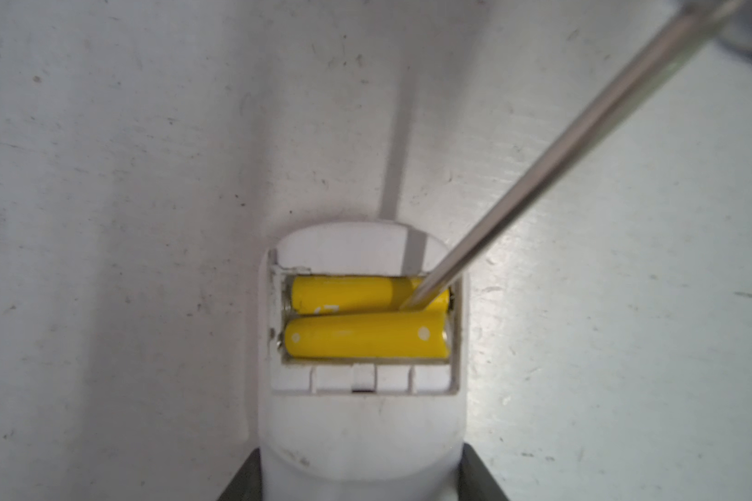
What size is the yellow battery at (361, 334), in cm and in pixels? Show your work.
Actual size: about 3.9 cm
Edges: (283, 334), (444, 334)
Apparent size = 444 - 283 = 161 px
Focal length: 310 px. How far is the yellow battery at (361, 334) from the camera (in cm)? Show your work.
Depth = focal length * actual size / apparent size = 310 * 3.9 / 161 = 7.5 cm
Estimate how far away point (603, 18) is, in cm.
9.2
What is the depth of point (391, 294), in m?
0.077
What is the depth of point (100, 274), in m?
0.096
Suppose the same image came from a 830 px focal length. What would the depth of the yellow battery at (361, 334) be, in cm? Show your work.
Depth = focal length * actual size / apparent size = 830 * 3.9 / 161 = 20.1 cm
